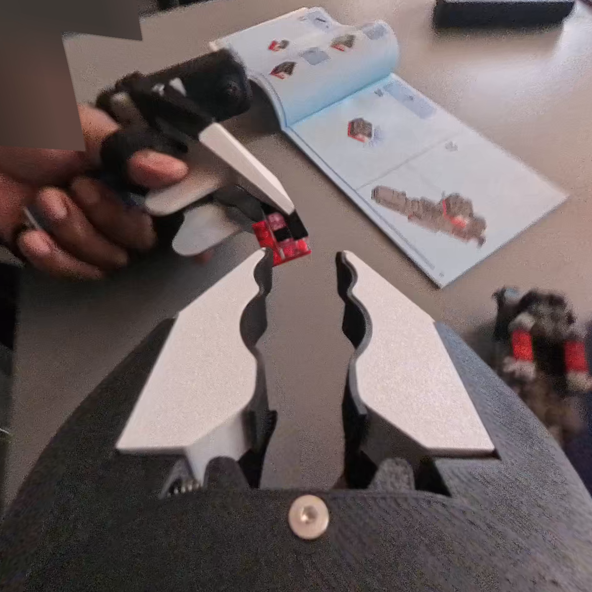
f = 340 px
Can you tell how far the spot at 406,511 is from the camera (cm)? 5.2 centimeters
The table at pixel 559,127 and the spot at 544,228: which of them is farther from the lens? The table at pixel 559,127
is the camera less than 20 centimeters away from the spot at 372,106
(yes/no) No
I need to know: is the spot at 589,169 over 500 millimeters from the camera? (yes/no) No
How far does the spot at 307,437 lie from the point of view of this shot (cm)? 18.7 centimeters
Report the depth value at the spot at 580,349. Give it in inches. 6.2 inches
